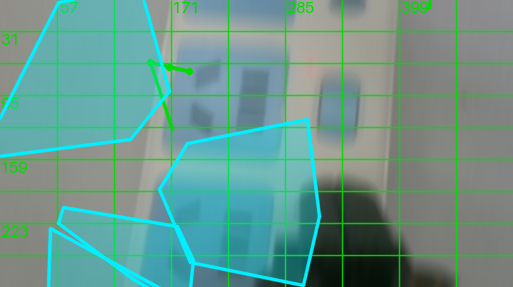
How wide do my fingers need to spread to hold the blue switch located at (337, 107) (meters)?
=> 0.011
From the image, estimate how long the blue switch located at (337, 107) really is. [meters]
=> 0.018
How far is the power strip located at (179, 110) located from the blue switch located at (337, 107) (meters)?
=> 0.046
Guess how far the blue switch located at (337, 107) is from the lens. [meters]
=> 0.121
